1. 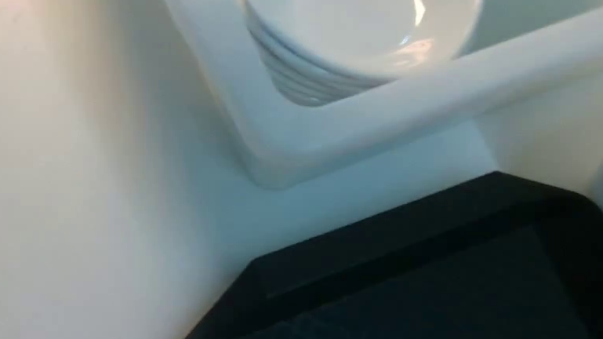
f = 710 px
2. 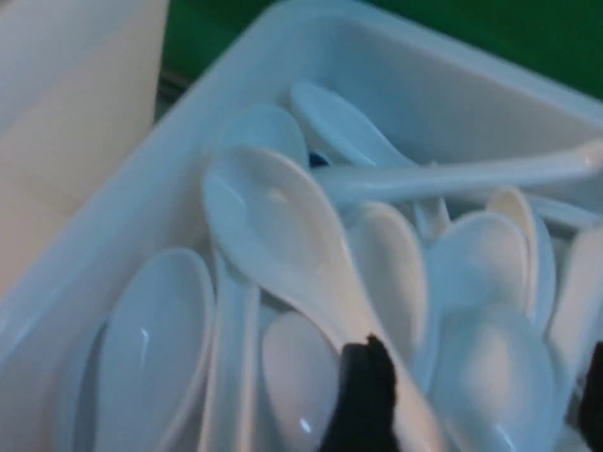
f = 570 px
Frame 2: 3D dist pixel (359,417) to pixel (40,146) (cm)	26.5
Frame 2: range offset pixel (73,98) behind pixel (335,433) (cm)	22.9
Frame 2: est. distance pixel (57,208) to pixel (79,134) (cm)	4.7
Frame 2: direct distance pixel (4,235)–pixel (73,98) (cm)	9.1
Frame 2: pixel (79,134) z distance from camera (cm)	30.4
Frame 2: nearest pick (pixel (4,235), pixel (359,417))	pixel (359,417)
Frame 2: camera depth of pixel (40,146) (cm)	29.7
